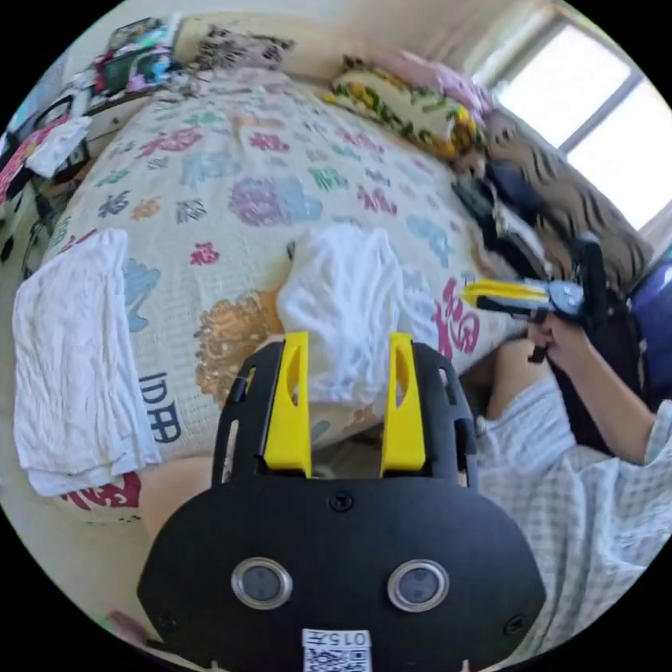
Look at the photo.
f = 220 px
What distance is the patterned bedspread @ (225, 179) from the camera at? A rough figure will do.
Answer:
415 millimetres
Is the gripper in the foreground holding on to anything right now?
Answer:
No, its yellow jaws are open, with a crumpled white cloth just in front of them.
Point (324, 429) is it farther from camera than point (462, 336)? Write 1 for yes and 0 for no.
Answer:
0
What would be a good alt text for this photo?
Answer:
Fisheye view of a black and yellow gripper facing white cloths on a patterned bed by a window.
Between point (324, 429) and point (427, 323), how far is it? A rough figure will do.
Answer:
292 millimetres
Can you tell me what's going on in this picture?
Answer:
A person seated by a bed with a colorful patterned cover is using hand-held grippers with yellow jaws near some white cloths laid on it.
In the actual world, the patterned bedspread @ (225, 179) is how far from point (545, 367)? A rough figure will do.
Answer:
944 millimetres
